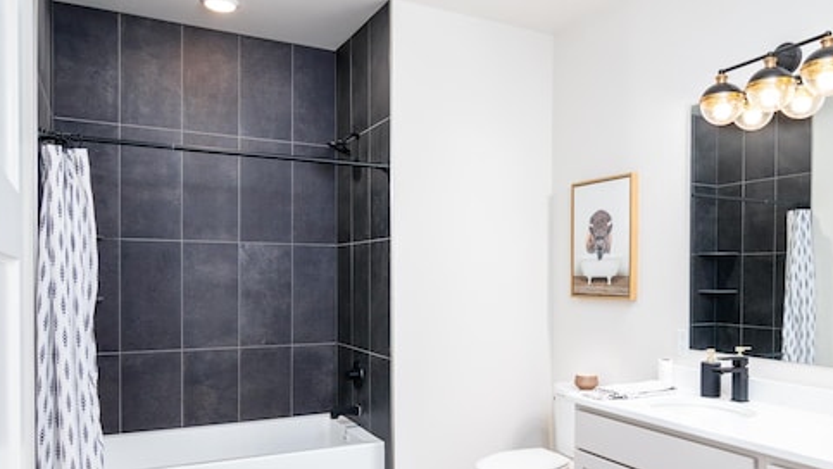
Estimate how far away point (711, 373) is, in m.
2.73
